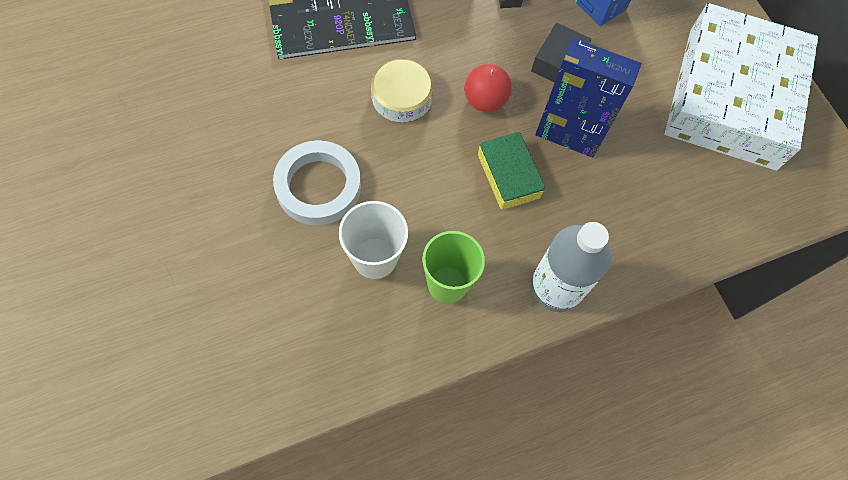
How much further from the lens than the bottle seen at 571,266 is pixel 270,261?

12.5 centimeters

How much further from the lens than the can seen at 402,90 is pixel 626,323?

61.7 centimeters

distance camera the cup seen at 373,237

86.9 centimeters

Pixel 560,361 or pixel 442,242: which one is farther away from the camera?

pixel 560,361

